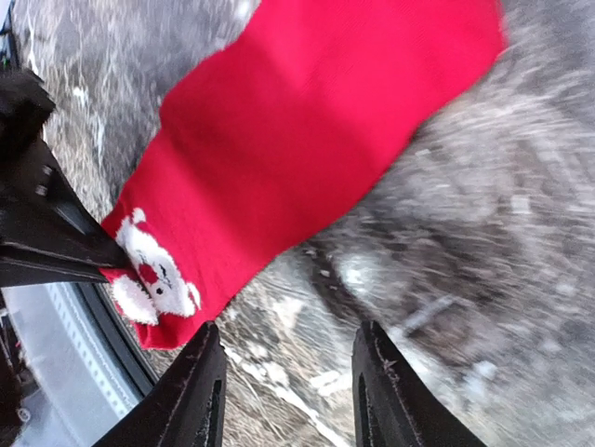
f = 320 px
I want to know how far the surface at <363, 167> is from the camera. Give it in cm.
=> ~9.8 cm.
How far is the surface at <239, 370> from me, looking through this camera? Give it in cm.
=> ~14.4 cm.
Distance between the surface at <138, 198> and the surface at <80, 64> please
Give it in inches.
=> ~5.2 in.
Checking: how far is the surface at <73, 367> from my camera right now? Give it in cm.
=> ~27.5 cm.
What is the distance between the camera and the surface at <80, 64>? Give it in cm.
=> ~17.8 cm.
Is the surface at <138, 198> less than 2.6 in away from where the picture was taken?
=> No.
